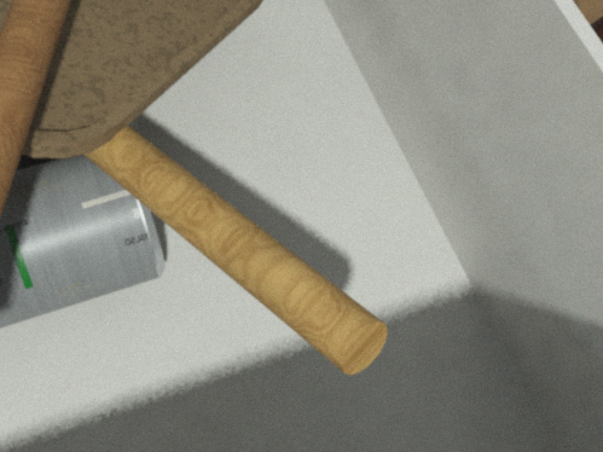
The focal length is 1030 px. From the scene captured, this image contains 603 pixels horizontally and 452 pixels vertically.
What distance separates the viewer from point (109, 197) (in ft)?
1.64

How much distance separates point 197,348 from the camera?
0.54m

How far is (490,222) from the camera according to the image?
0.50 meters

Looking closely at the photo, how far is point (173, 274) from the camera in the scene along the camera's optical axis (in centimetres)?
56.1

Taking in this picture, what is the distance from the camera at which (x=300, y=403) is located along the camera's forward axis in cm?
52.2

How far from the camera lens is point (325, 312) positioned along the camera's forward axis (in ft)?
1.32

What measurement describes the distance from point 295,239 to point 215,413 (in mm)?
109

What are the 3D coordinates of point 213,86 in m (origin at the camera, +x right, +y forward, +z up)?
(-0.054, 0.629, 0.085)

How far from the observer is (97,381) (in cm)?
52.9

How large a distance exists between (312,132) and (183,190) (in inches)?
6.74

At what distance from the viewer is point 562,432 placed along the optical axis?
495 mm

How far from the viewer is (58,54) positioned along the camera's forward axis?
1.651 feet

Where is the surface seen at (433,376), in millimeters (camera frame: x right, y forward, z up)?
(67, 530, -77)

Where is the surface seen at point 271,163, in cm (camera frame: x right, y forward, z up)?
(-1.8, 59.9, 3.6)
